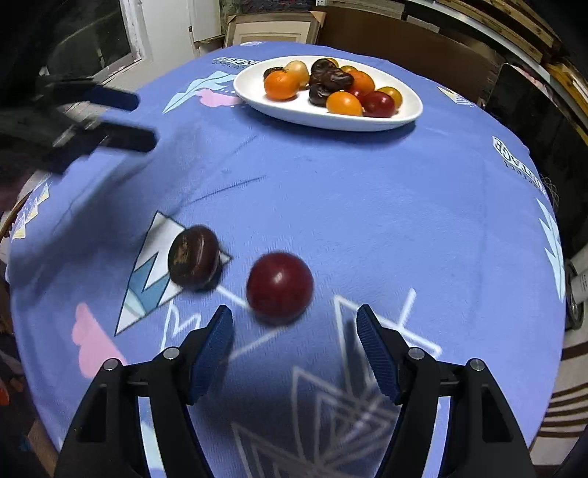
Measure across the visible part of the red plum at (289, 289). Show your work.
True span ≈ 3.7 cm
Edges: (246, 289), (313, 289)
Span in pixels = 313 - 246 = 67 px
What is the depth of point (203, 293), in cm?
14.3
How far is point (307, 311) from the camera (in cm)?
13.8
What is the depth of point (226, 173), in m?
0.190
